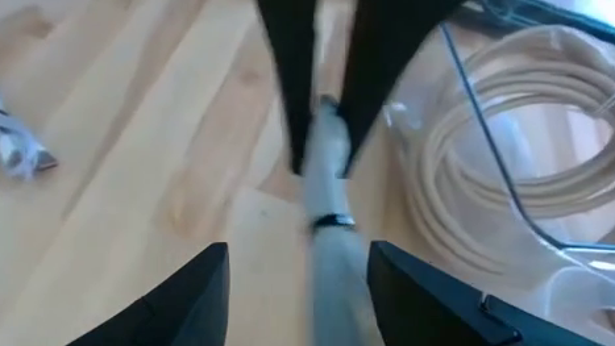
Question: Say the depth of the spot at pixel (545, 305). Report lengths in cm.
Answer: 19.7 centimeters.

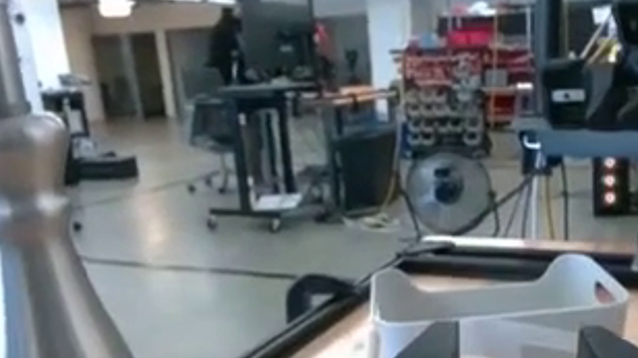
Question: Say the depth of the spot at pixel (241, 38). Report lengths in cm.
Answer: 412.7 centimeters.

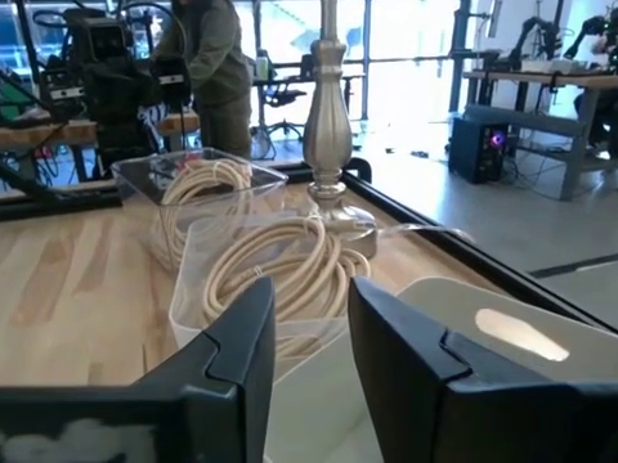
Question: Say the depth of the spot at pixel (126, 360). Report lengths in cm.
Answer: 34.6 centimeters.

